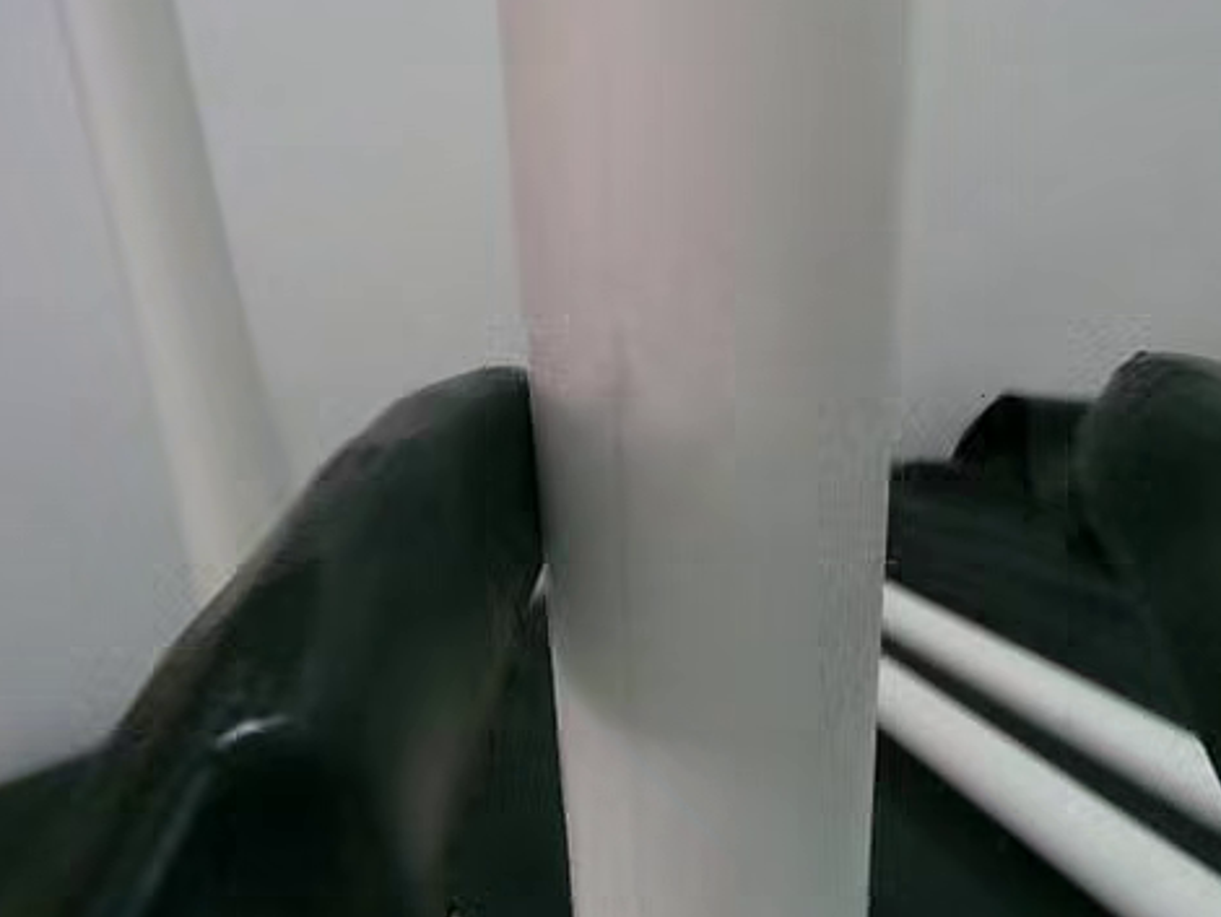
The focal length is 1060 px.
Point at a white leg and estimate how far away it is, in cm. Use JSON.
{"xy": [697, 357], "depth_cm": 8.1}
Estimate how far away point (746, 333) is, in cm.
8.1
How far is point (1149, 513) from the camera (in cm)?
9.0
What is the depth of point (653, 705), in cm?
9.1
